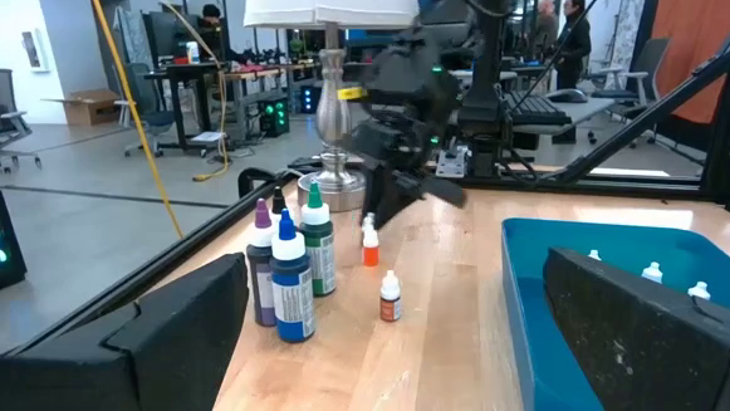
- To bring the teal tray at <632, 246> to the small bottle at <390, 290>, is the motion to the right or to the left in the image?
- left
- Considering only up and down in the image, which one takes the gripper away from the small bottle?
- up
